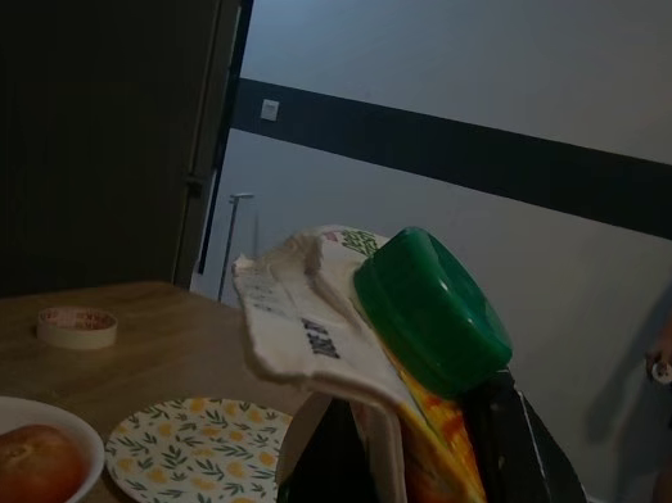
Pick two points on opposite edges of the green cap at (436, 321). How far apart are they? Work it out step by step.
Real size ~ 2.4 cm
Endpoints: (381, 248), (481, 381)
Size in the image = sqrt((481 - 381)**2 + (381 - 248)**2) = 166 px
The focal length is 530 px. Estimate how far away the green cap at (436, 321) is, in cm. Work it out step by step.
Depth = focal length * real size / size in the image = 530 * 2.4 / 166 = 7.7 cm
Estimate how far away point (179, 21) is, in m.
0.822
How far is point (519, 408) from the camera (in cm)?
7.7
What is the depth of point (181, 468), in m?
0.397
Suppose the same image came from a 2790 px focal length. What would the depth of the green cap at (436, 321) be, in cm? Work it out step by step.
Depth = focal length * real size / size in the image = 2790 * 2.4 / 166 = 40.3 cm
